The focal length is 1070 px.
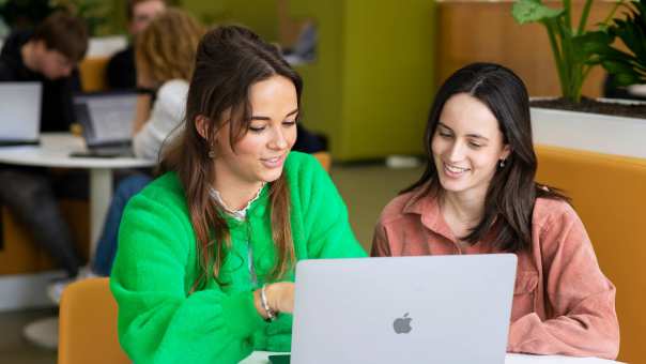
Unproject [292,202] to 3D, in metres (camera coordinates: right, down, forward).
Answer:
(-0.06, 0.04, 2.01)

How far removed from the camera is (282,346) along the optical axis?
199cm

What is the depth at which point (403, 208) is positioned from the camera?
94.4 inches

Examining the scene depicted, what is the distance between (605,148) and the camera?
9.04 feet

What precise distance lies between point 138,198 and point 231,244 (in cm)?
19

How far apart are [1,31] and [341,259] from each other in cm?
863

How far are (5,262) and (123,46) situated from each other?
1850mm

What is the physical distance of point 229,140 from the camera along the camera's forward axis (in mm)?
1846

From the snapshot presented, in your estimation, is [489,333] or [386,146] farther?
[386,146]

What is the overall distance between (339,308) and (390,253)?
93cm

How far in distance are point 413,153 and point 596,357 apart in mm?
6076

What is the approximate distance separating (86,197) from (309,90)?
139 inches

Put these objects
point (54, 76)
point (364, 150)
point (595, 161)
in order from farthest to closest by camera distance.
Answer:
1. point (364, 150)
2. point (54, 76)
3. point (595, 161)

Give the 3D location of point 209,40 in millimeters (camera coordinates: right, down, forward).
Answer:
(-203, -253, 1912)

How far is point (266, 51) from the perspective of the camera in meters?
1.88

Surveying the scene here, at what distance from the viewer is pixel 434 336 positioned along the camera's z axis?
5.08ft

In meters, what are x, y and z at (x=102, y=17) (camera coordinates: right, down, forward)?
(-1.81, -1.35, 8.80)

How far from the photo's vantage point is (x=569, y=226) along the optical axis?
224 centimetres

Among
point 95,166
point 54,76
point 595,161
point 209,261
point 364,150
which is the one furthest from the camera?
point 364,150

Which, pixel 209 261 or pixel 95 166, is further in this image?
pixel 95 166

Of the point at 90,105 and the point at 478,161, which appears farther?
the point at 90,105

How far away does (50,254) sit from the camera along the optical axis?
4.70 m

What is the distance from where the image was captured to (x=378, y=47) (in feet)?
25.7
